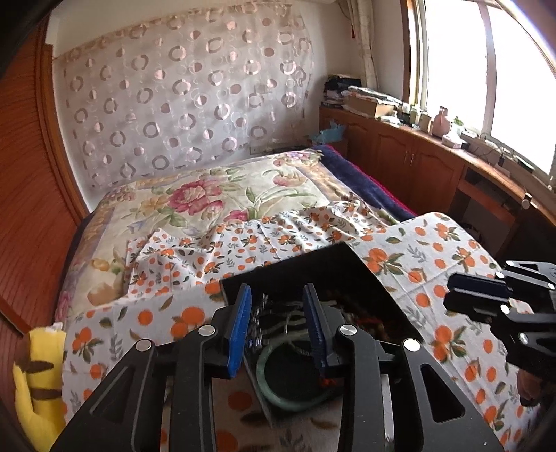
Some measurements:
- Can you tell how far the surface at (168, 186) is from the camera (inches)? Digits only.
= 41.2
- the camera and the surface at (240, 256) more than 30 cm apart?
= Yes
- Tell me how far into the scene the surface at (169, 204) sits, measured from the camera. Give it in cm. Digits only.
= 90.4
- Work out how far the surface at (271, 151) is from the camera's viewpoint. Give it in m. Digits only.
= 1.977
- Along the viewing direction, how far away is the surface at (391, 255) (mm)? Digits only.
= 264
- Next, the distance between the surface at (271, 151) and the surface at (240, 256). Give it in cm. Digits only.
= 160.3
